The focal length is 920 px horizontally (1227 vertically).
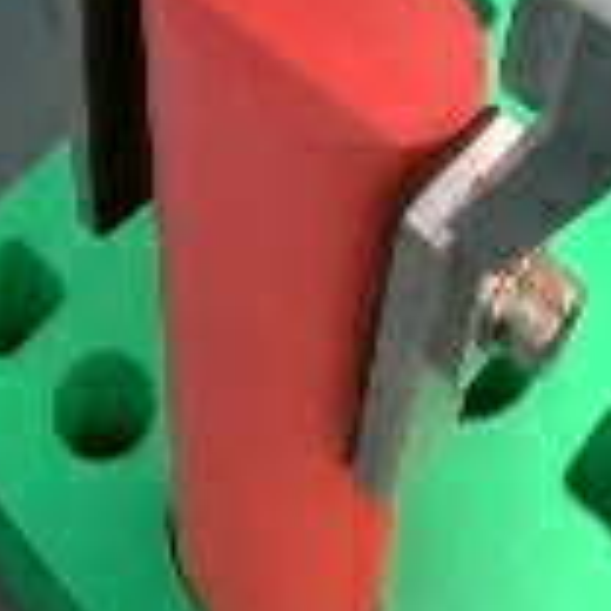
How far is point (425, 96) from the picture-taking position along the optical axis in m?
0.125

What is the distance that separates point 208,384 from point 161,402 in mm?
84

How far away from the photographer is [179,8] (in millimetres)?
127

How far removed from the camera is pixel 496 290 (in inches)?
4.72

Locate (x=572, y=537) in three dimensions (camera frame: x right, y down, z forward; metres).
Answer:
(0.062, 0.041, 0.221)

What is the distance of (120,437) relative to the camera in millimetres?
252

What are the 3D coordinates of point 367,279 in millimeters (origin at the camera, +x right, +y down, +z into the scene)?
(8, -2, 133)

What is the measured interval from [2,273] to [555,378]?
151mm

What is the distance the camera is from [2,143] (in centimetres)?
34.7

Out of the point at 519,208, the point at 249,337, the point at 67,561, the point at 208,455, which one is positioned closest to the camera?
the point at 519,208

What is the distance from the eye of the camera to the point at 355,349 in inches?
5.53

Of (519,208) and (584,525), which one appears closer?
(519,208)

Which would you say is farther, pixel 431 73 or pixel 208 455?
pixel 208 455

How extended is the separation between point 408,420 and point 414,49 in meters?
0.038

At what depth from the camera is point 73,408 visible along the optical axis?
239mm

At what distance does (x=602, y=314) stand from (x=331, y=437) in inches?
5.09

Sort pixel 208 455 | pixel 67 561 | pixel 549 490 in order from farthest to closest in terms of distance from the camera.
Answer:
pixel 549 490 → pixel 67 561 → pixel 208 455

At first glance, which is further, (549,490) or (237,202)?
(549,490)

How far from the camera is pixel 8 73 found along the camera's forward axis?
367 millimetres

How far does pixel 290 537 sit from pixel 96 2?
7.5 cm

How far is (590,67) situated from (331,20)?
1.60 inches

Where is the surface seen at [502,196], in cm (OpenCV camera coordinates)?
(2.2, -0.9, 11.2)

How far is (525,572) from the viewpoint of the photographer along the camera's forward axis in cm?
21.6
